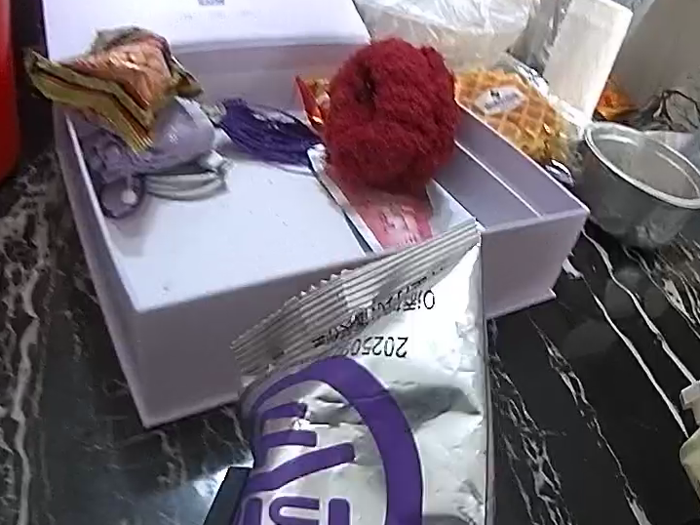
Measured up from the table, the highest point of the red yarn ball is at 79 mm.
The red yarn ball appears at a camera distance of 301 mm.
